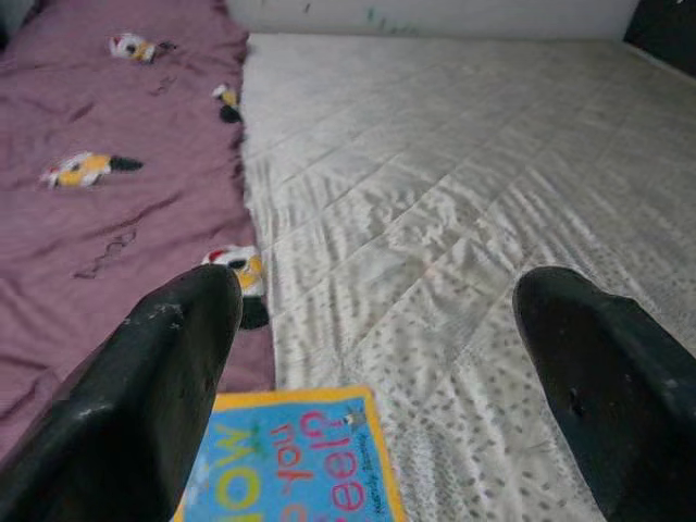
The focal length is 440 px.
<question>I want to know how far the spot at pixel (x=431, y=81) is from the camera. [cm] No need to be exact. Write numbers in words.</question>
<answer>one hundred eight centimetres</answer>
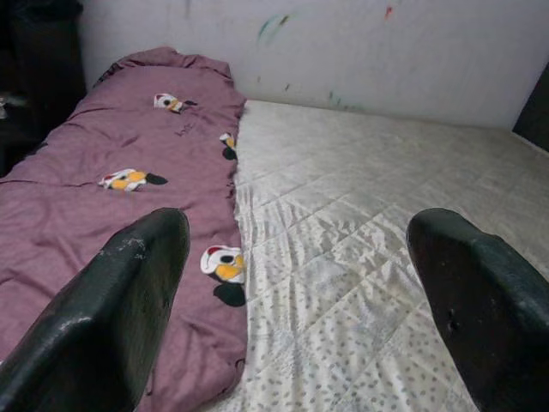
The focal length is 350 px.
<question>I want to know how far the spot at pixel (x=457, y=195) is from the camera. [cm] No need to be exact. Write numbers in words.</question>
<answer>ninety-seven centimetres</answer>
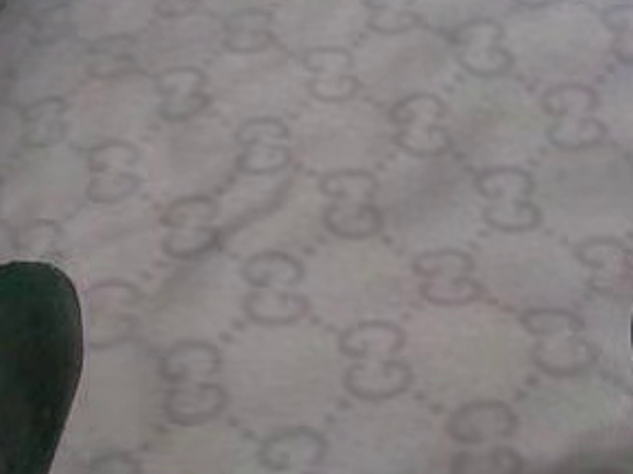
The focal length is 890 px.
<question>I want to know how far the spot at pixel (x=444, y=400) is from the camera. [cm] No need to be exact. Write numbers in words.</question>
<answer>fifteen centimetres</answer>
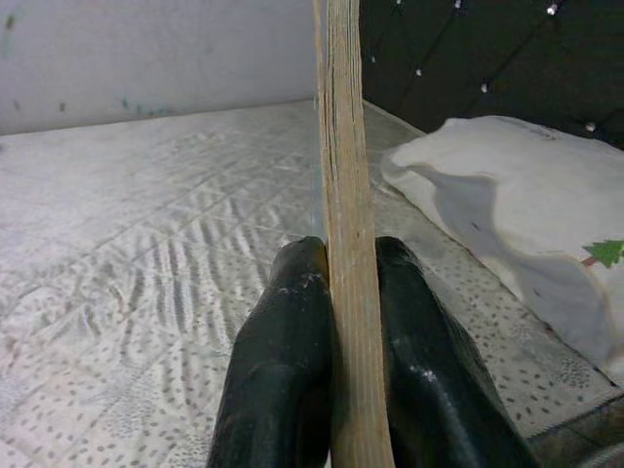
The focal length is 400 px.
<question>I want to know how far the spot at pixel (x=23, y=346) is from the camera. [cm] No need to be exact. Write numbers in words.</question>
<answer>fifty-four centimetres</answer>
